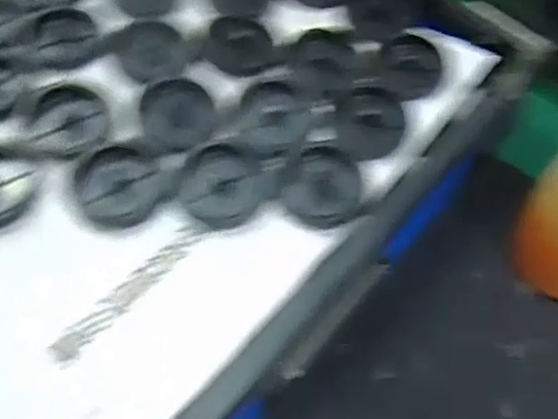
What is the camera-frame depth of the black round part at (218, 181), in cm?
40.1
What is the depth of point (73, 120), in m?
0.415
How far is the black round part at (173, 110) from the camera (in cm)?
43.0
